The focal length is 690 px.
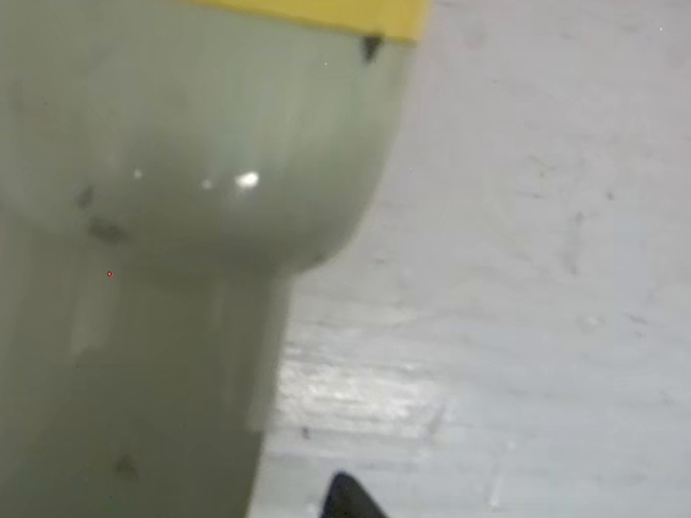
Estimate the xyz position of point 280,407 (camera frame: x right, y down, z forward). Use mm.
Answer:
(-11, 21, 116)

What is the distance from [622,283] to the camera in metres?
0.13

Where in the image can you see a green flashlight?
(159, 152)

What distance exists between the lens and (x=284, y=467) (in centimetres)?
12.0

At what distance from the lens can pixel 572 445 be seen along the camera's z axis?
0.447 ft

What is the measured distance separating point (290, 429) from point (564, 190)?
0.176 feet

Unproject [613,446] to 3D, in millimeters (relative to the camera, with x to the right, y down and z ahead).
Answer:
(40, 26, 139)

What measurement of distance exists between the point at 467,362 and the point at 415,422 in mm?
12

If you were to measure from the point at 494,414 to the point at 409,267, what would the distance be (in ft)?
0.09

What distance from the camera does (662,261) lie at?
5.10 inches

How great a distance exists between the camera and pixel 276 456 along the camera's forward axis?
119 mm

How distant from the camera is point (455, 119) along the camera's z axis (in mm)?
109

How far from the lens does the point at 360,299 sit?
0.376ft

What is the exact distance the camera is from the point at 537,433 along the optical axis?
133 millimetres
